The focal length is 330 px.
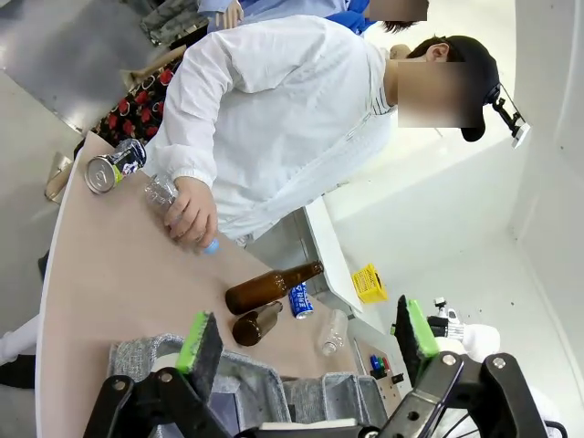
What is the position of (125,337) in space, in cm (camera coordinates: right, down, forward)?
(-20.2, 13.7, 35.0)

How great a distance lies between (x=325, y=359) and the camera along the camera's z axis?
0.923 meters

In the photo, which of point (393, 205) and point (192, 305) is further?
point (393, 205)

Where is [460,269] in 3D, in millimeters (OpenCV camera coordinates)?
(1958, 532, 3498)

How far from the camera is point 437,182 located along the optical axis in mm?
2463

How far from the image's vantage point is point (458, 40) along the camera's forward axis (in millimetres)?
596

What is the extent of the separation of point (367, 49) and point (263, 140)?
0.971 ft

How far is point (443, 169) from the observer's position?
2.351 m

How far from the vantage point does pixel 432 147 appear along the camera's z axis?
7.825ft

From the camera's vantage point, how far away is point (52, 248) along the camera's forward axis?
0.307 meters

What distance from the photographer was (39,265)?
1.005m

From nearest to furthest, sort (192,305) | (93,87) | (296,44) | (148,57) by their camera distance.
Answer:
(192,305)
(296,44)
(93,87)
(148,57)

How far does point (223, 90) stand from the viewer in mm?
570

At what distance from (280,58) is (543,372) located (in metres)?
3.981

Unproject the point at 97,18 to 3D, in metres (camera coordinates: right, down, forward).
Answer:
(-1.526, -1.606, 1.907)

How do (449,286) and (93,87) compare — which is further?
(449,286)

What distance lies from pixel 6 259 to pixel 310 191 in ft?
3.649

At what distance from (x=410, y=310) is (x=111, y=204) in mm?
435

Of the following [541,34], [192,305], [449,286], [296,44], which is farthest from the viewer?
[449,286]

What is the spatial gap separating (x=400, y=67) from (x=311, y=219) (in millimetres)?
1268

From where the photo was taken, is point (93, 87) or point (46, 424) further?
point (93, 87)

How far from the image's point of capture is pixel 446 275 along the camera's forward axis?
3.542 meters

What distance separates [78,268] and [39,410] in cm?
17.4
